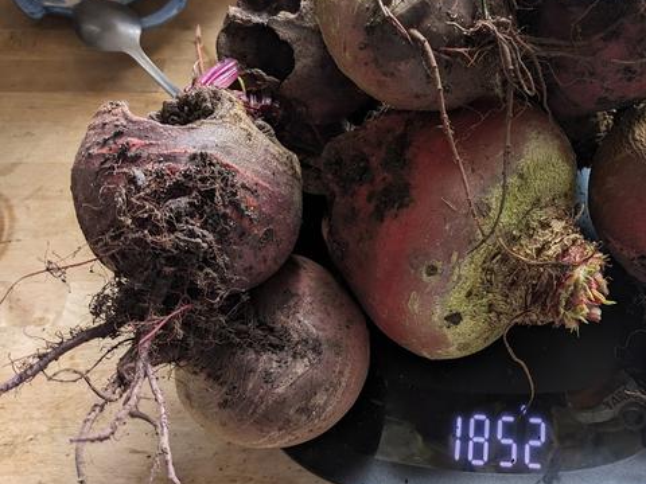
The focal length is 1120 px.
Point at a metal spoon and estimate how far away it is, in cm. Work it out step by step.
Pixel: (116, 34)
Endpoints: (80, 3), (179, 90)
Size in the image = sqrt((179 - 80)**2 + (90 - 3)**2) = 132 px
Physical size ~ 6.5 cm
Distance = focal length * physical size / size in the image = 1120 * 6.5 / 132 = 55.2 cm
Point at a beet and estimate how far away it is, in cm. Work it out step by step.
Pixel: (446, 241)
Endpoints: (325, 174), (604, 287)
Size in the image = sqrt((604 - 325)**2 + (287 - 174)**2) = 301 px
Physical size ~ 10.5 cm
Distance = focal length * physical size / size in the image = 1120 * 10.5 / 301 = 39.1 cm
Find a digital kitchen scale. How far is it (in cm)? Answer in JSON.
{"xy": [512, 437], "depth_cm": 42.5}
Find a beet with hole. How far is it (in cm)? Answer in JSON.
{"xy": [287, 55], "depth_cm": 43.1}
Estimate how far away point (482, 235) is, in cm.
38.2
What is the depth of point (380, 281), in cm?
39.8
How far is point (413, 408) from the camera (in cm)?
42.9
